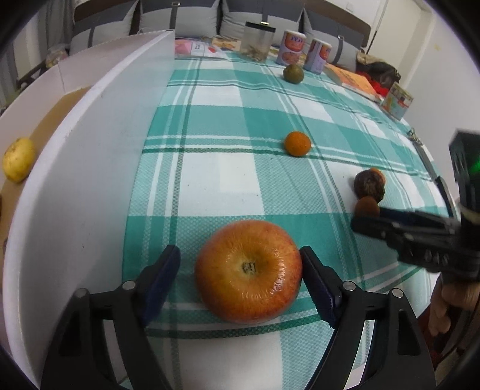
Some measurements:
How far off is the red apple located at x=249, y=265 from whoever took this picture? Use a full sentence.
The camera sees the red apple located at x=249, y=265 at a depth of 91 millimetres.
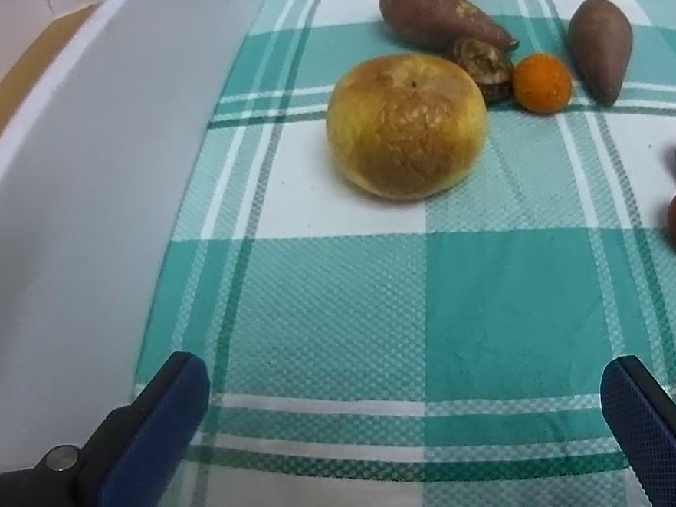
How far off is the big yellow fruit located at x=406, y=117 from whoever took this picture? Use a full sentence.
The camera sees the big yellow fruit located at x=406, y=117 at a depth of 174 millimetres.
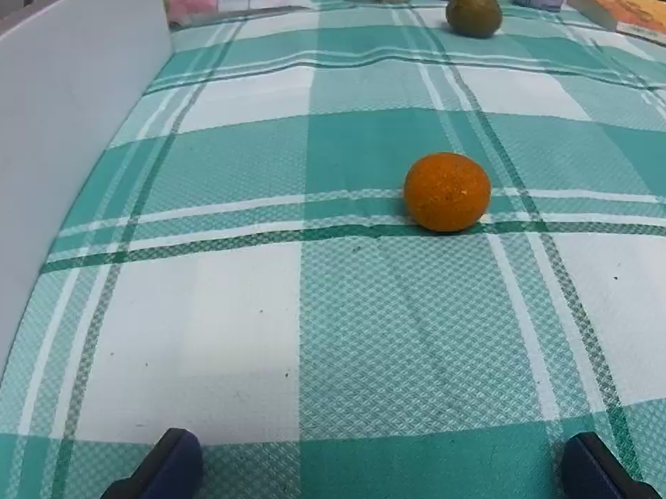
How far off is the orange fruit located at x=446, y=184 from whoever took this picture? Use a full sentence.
The camera sees the orange fruit located at x=446, y=184 at a depth of 146 millimetres.
